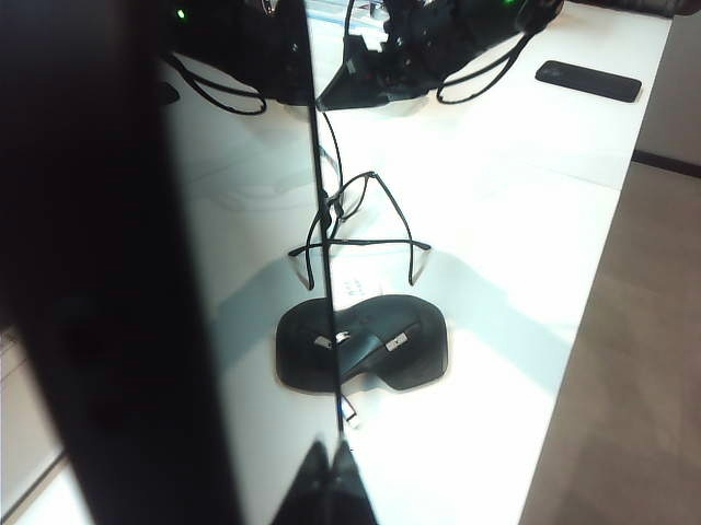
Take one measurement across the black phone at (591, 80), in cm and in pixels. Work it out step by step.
True span: about 16.2 cm
Endpoints: (540, 68), (637, 92)
Span in pixels = sqrt((637 - 540)^2 + (92 - 68)^2) = 100 px
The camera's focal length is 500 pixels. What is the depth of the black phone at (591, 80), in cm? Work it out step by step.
Distance = focal length * true span / span in pixels = 500 * 16.2 / 100 = 81.0 cm
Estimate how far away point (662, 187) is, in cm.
196.1
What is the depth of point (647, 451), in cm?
113.3
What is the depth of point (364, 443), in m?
0.352
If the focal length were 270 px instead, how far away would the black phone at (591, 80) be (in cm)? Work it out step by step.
Distance = focal length * true span / span in pixels = 270 * 16.2 / 100 = 43.7 cm
